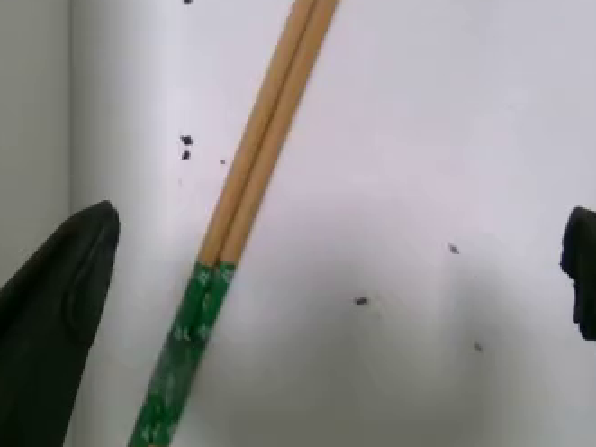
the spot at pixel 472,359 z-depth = 21.5 cm
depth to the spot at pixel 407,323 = 21.5 cm
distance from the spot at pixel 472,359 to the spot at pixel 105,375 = 13.6 cm
